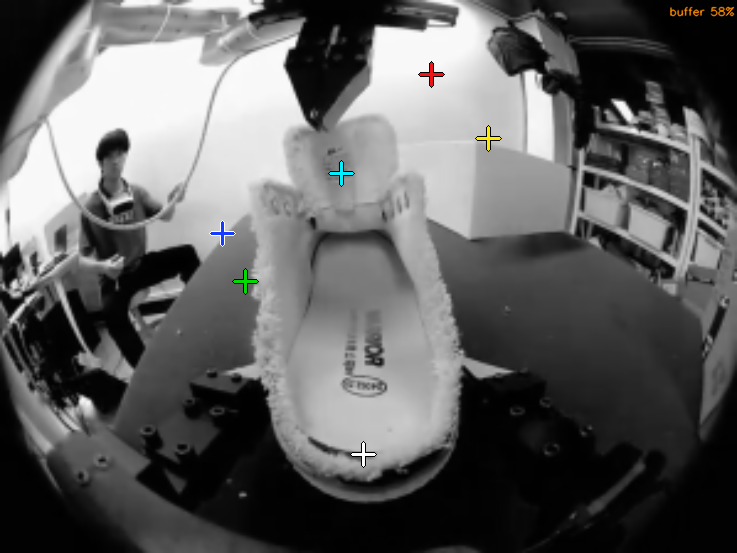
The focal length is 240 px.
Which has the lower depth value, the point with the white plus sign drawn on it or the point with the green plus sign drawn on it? The point with the white plus sign drawn on it is closer to the camera.
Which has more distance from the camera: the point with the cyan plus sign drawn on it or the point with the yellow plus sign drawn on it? It would be the point with the yellow plus sign drawn on it.
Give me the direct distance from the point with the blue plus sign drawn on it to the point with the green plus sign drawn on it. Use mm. It's about 1466 mm.
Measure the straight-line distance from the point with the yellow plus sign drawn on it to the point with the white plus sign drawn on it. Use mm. It's about 1992 mm.
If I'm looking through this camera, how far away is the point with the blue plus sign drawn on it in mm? It's 1385 mm away.
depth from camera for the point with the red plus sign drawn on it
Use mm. It's 1205 mm away.
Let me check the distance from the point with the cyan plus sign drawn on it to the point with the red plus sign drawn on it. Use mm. approx 1715 mm
